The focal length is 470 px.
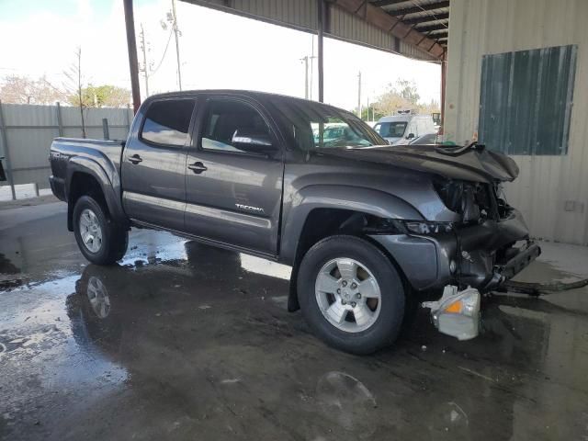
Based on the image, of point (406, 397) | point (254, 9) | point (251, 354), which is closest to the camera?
point (406, 397)

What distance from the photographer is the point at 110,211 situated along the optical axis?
17.0 ft

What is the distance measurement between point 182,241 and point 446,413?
495 centimetres

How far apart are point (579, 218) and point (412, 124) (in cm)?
1189

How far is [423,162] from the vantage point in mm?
3244

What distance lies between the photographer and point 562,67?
600cm

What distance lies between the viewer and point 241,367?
3.23 meters

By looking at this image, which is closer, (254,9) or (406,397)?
(406,397)

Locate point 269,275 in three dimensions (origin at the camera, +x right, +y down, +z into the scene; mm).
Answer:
(-279, 625, 5320)

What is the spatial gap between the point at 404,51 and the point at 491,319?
1513 centimetres

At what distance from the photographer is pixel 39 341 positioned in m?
3.65

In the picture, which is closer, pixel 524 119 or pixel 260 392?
pixel 260 392

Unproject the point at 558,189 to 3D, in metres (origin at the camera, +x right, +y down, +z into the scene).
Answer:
(3.54, -0.41, 6.24)

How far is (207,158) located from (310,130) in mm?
953

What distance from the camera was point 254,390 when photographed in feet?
9.66

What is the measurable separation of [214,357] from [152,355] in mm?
467

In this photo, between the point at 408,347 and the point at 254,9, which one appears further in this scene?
the point at 254,9

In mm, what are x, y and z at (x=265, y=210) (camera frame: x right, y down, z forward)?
(-232, -77, 3734)

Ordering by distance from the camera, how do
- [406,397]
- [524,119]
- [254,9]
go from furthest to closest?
[254,9]
[524,119]
[406,397]

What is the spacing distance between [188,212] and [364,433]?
2.57 metres

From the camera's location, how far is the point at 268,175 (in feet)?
12.1

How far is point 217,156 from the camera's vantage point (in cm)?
407

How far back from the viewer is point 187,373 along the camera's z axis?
3.14 meters
